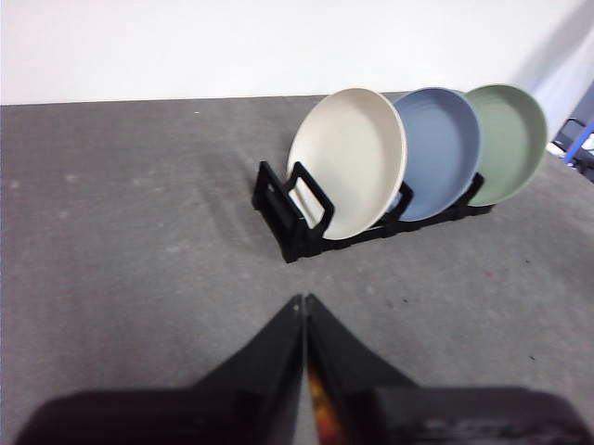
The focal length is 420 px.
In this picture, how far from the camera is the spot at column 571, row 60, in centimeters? I'd estimate 128.9 cm.
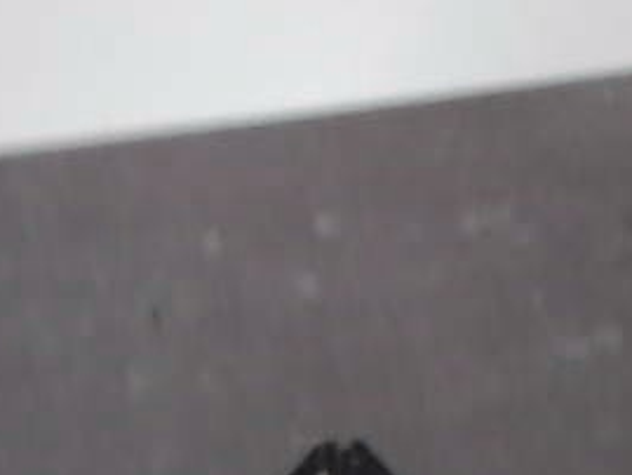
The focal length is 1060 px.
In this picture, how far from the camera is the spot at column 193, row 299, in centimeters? I'd estimate 53.3 cm.
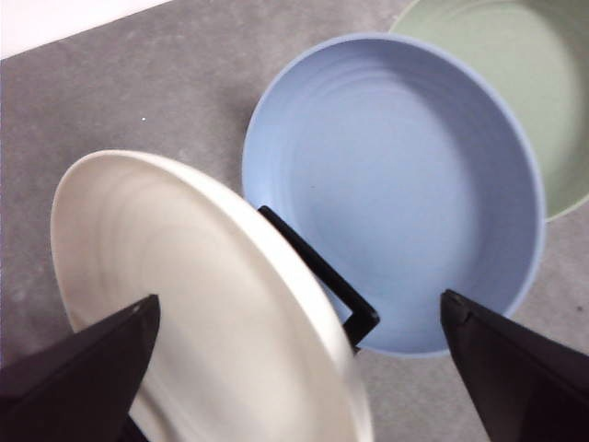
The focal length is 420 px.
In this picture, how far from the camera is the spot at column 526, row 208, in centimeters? I'd estimate 20.3 cm.
